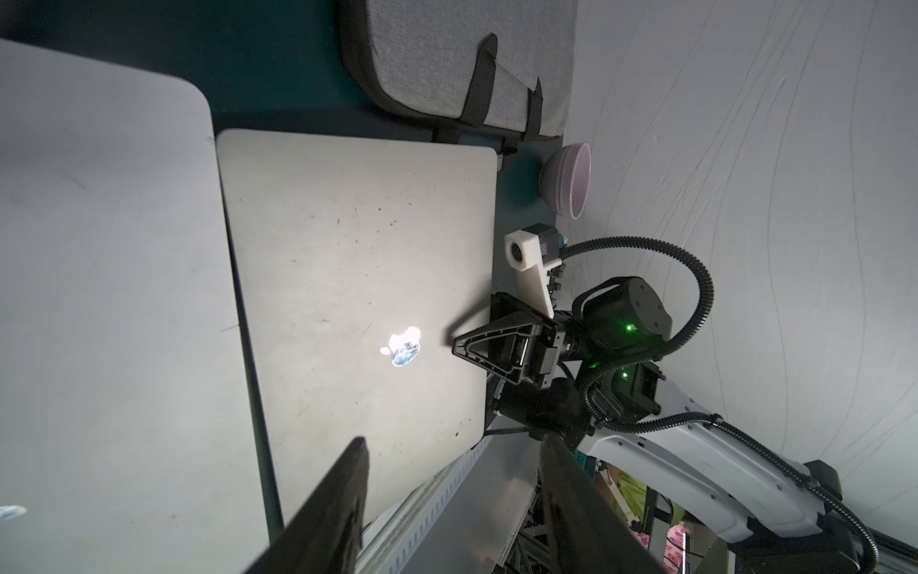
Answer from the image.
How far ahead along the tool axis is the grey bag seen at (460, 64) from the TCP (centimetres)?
around 25.1 cm
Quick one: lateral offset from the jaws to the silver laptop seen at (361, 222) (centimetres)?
left by 6.5 cm
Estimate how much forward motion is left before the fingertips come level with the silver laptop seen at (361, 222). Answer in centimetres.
around 15.6 cm
